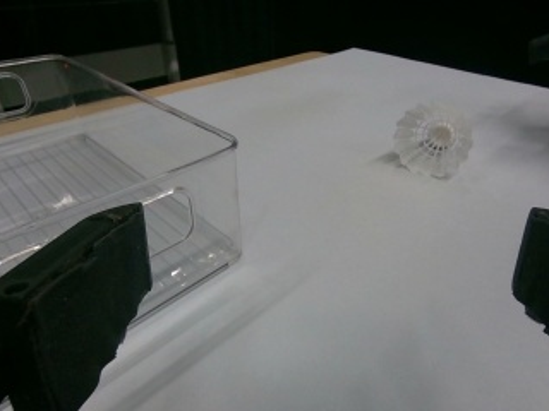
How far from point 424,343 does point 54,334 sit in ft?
0.565

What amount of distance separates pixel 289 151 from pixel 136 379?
0.238m

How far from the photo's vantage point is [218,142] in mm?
204

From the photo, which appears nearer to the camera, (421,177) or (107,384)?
(107,384)

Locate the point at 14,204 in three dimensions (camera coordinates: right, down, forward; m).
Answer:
(-0.189, -0.001, 0.282)

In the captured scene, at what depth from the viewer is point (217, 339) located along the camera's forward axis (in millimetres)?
186

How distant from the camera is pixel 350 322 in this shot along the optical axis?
7.64 inches

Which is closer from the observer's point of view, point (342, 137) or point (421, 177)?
point (421, 177)

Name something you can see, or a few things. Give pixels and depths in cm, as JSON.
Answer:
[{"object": "shuttlecock", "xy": [433, 139], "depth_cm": 30.9}]

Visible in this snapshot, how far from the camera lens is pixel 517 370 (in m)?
0.169

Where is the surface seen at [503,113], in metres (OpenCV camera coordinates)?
(0.283, -0.114, 0.441)

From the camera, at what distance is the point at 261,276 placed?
22.2 centimetres

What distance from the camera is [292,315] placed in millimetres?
198

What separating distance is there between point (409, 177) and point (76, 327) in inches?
11.69

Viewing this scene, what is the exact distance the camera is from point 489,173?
320mm

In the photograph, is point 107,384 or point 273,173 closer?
point 107,384

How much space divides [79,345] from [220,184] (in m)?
0.131

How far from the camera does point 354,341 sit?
184mm
